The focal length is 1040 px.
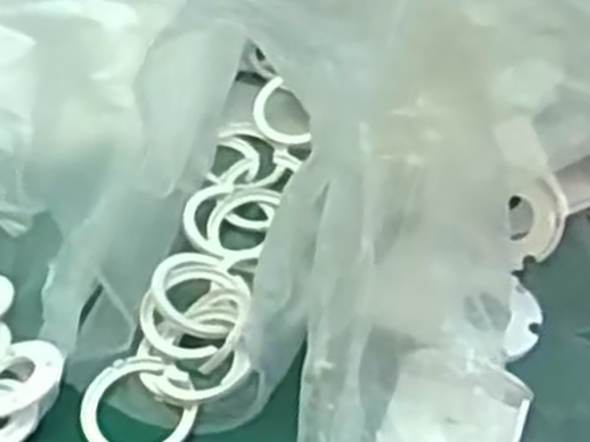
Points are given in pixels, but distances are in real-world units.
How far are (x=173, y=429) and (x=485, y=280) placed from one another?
6.15 inches

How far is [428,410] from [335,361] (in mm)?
52

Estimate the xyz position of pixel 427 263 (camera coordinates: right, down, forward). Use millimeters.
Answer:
(60, 19, 471)

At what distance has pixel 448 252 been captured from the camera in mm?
473

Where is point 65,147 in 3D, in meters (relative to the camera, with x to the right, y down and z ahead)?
(-0.115, -0.037, 0.521)

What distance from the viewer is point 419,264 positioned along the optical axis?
1.544 feet

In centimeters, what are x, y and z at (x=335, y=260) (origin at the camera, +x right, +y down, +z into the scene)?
(1.8, 1.7, 45.3)

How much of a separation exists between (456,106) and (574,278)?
12.1 cm

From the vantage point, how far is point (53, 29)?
0.54 meters

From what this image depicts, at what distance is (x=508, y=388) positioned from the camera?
1.510 feet

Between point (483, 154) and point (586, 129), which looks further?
point (586, 129)

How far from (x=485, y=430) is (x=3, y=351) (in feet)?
0.74

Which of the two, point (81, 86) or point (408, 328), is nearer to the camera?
point (408, 328)

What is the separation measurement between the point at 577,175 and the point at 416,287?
0.14 metres

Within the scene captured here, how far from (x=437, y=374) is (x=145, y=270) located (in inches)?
6.03

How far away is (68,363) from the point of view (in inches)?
19.00

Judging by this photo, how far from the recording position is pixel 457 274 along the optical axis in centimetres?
47.2

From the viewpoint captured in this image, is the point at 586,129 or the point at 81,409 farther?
the point at 586,129

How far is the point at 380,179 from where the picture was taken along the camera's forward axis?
18.19 inches

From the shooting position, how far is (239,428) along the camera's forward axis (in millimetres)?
457

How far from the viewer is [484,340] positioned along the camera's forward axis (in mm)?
468
